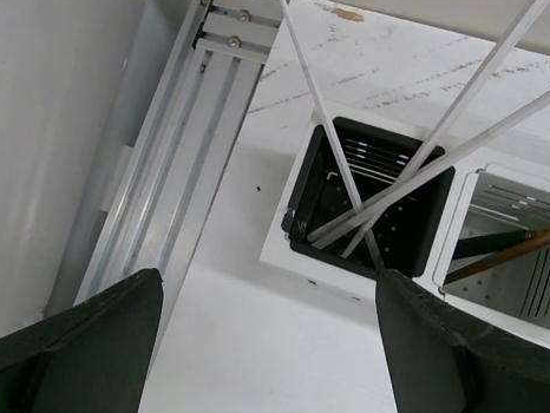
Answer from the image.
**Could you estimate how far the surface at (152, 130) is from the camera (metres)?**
The z-distance from the camera to the surface at (152, 130) is 0.483 metres.

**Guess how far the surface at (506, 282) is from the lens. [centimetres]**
Measured from the camera, the surface at (506, 282) is 34.4 centimetres away.

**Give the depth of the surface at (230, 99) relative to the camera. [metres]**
The camera is separated from the surface at (230, 99) by 0.452 metres.

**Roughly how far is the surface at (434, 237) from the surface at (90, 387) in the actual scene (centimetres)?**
The Euclidean distance from the surface at (434, 237) to the surface at (90, 387) measures 20.6 centimetres.

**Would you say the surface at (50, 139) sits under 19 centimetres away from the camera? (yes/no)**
no

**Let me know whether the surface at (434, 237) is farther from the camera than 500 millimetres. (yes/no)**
no

